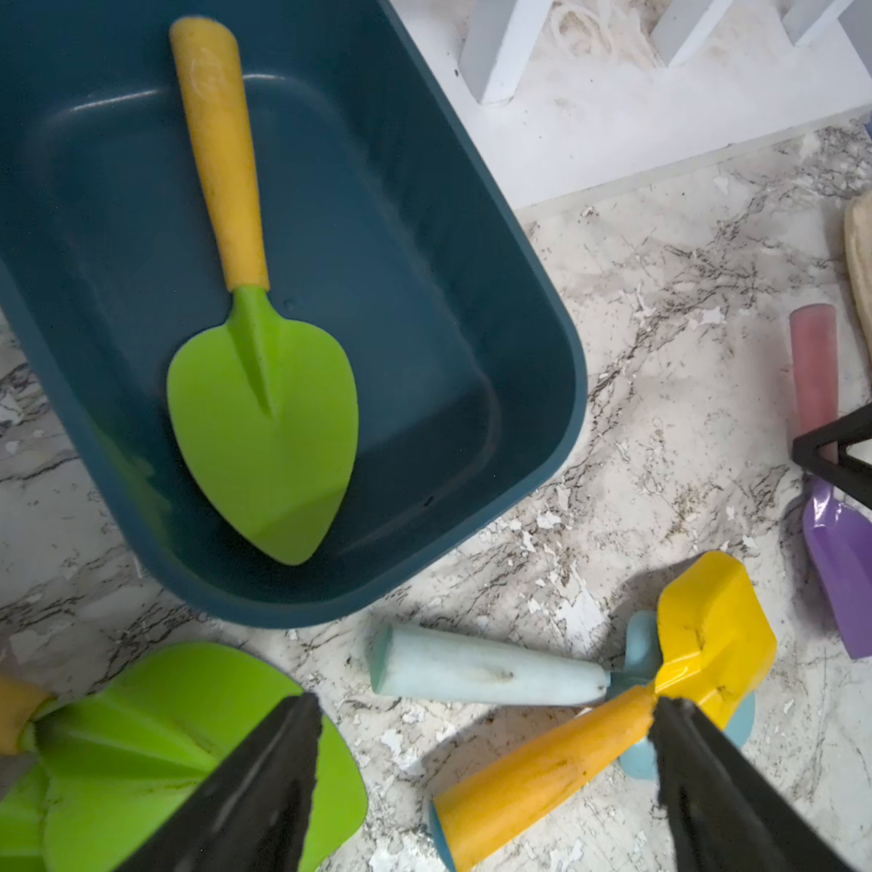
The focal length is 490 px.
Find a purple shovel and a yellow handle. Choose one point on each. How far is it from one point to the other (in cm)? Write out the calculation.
Purple shovel: at (868, 594), depth: about 28.2 cm
Yellow handle: at (204, 43), depth: about 19.7 cm
Offset in the image plane: about 40.8 cm
Depth offset = 28.2 - 19.7 = 8.5 cm
Distance = sqrt(offset in the image plane^2 + depth offset^2) = sqrt(40.8^2 + 8.5^2) = 41.7 cm
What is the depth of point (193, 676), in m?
0.169
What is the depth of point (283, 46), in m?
0.232
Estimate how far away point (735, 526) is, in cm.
29.1
